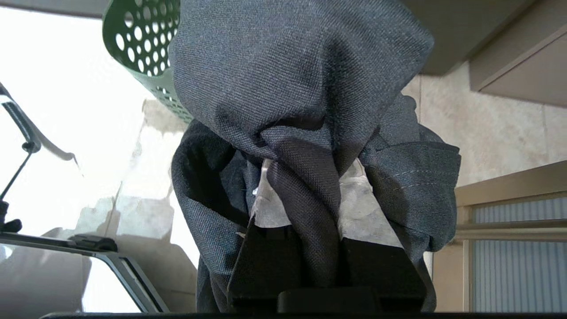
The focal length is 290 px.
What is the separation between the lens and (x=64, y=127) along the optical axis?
0.630 meters

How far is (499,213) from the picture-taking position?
0.478 metres

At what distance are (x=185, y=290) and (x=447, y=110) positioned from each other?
0.727 m

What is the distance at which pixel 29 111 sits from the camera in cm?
63.4

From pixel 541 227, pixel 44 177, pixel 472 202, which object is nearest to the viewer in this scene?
pixel 541 227

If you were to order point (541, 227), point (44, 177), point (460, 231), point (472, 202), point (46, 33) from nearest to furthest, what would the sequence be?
1. point (541, 227)
2. point (460, 231)
3. point (472, 202)
4. point (44, 177)
5. point (46, 33)

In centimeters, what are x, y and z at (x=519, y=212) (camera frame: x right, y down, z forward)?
(36.4, 8.4, 43.6)

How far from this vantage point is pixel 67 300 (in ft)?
1.110

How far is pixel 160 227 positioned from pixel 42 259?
0.249 metres

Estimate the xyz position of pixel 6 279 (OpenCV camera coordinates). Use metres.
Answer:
(-0.331, 0.145, 0.336)

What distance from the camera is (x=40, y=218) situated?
1.894ft

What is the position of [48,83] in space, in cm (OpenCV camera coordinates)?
(-54.8, -17.3, 65.5)

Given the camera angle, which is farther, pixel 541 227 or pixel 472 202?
pixel 472 202

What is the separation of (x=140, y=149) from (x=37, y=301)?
0.351m

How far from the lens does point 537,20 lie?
54.3 cm

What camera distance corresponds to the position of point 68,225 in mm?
578

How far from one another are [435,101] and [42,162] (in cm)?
91.6

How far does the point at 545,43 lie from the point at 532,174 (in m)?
0.311

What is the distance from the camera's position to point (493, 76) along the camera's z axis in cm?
65.8

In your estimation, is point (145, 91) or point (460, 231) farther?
point (145, 91)

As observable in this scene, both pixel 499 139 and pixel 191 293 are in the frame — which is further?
pixel 499 139

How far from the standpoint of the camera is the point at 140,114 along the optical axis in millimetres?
650

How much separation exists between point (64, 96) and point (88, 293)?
0.509m
